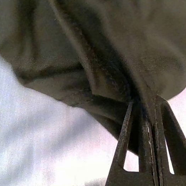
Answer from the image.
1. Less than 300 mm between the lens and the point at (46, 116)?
Yes
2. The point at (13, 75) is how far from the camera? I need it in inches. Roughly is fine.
About 8 in
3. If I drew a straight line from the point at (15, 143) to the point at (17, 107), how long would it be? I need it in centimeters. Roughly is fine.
About 4 cm
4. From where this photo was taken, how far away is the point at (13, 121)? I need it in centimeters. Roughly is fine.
About 21 cm
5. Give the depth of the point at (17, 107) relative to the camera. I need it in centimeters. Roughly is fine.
About 20 cm
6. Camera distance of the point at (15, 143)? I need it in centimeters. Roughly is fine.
About 22 cm
